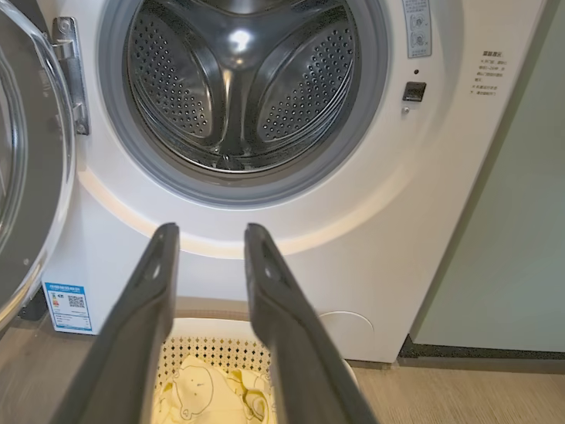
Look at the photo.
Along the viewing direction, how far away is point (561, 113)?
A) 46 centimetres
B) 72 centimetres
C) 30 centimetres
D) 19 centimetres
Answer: A
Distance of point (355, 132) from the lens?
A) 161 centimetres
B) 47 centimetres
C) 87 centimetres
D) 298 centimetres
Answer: B
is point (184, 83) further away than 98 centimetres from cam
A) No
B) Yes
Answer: A
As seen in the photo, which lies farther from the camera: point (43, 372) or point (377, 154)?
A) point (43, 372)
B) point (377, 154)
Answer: A
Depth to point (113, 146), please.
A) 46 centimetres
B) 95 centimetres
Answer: A
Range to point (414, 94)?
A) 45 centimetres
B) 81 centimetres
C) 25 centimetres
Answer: A
